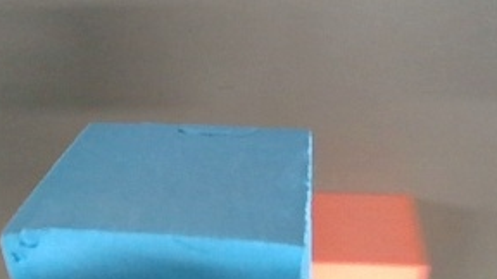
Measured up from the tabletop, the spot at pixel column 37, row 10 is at 0 millimeters.
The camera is 324 millimeters above the tabletop.
